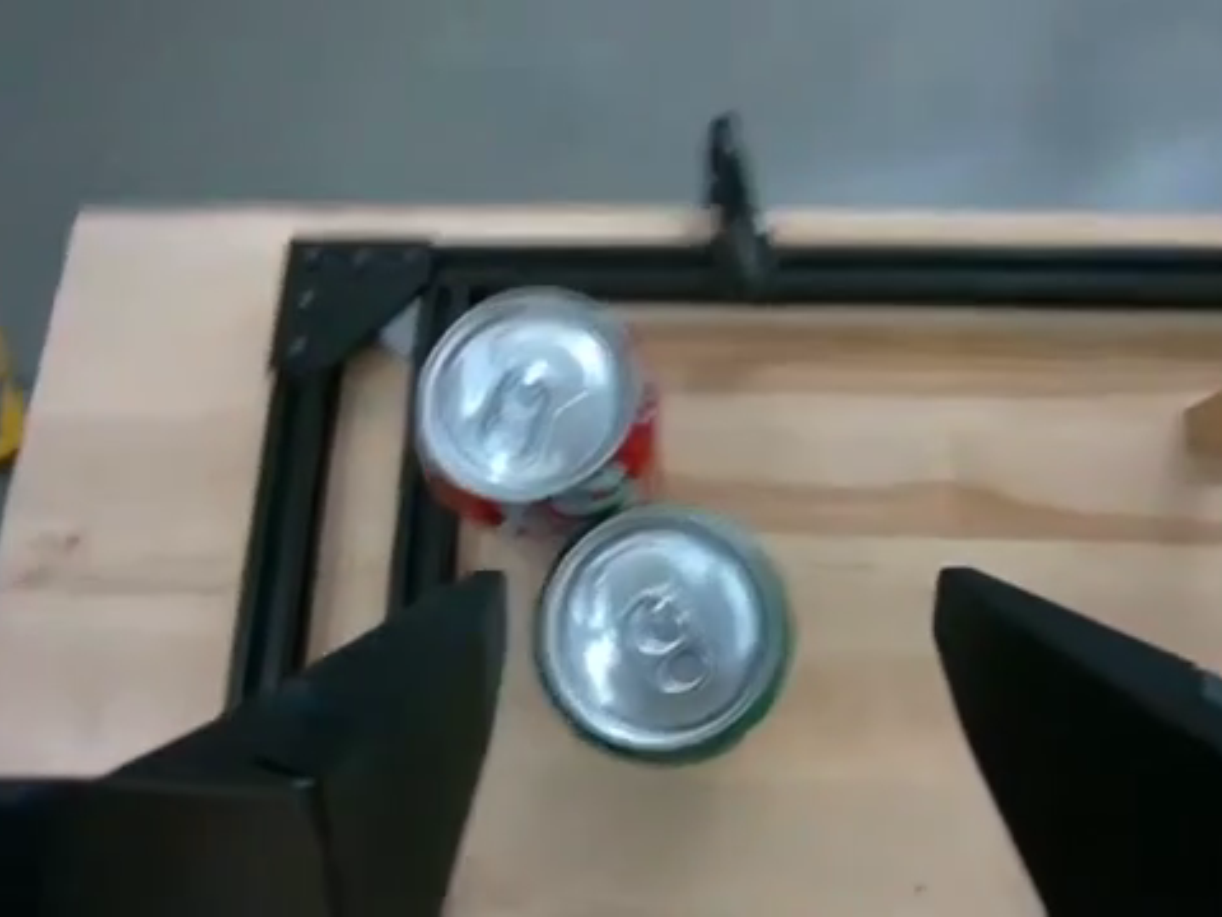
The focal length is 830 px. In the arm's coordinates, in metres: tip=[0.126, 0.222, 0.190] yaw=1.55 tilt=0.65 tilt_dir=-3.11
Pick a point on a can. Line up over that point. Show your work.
Can: pixel (663, 612)
Spot straight below the gripper: (713, 657)
Error right in the picture ≈ -0.012 m
Error up in the picture ≈ 0.011 m
Picture right, in the arm's axes = (cos(yaw), sin(yaw)) = (cos(1.55), sin(1.55)) = (0.021, 1.000)
Picture up, in the arm's axes = (-sin(yaw), cos(yaw)) = (-1.000, 0.021)
Move = error right · picture right + error up · picture up = -0.012 · (0.021, 1.000) + 0.011 · (-1.000, 0.021) = (-0.011, -0.012) m
New position = tip + move = (0.126, 0.222) + (-0.011, -0.012) = (0.115, 0.210) m
Length of the move = √((-0.011)² + (-0.012)²) = 0.016 m
Lined up to begin with (within 0.02 m)? 0.016 < 0.02, so yes
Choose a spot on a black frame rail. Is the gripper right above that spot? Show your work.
Black frame rail: pixel (357, 281)
Spot straight below the gripper: (713, 657)
Error right in the picture ≈ -0.138 m
Error up in the picture ≈ 0.156 m
Picture right, in the arm's axes = (cos(yaw), sin(yaw)) = (cos(1.55), sin(1.55)) = (0.021, 1.000)
Picture up, in the arm's axes = (-sin(yaw), cos(yaw)) = (-1.000, 0.021)
Move = error right · picture right + error up · picture up = -0.138 · (0.021, 1.000) + 0.156 · (-1.000, 0.021) = (-0.159, -0.135) m
New position = tip + move = (0.126, 0.222) + (-0.159, -0.135) = (-0.033, 0.087) m
Length of the move = √((-0.159)² + (-0.135)²) = 0.209 m
Lined up (within 0.02 m)? 0.209 ≥ 0.02, so no
